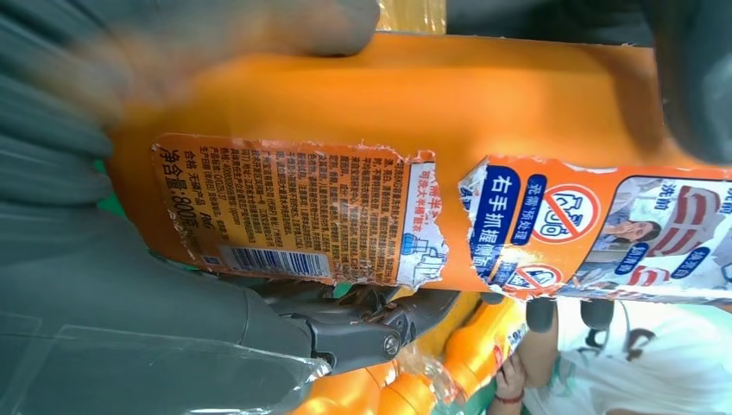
Input: Find the real distance, not the image one, between the spot at x=248, y=130 and the spot at x=348, y=105.
Output: roughly 26mm
Input: Find the real distance, not the image one, between the spot at x=339, y=105 and the spot at x=475, y=174.
Output: roughly 37mm
Input: Find the real distance, not the image one, between the spot at x=568, y=127 and the spot at x=372, y=175.
Output: roughly 49mm
Input: How far off is the spot at x=568, y=127 from whoever took this picture?
Output: roughly 89mm
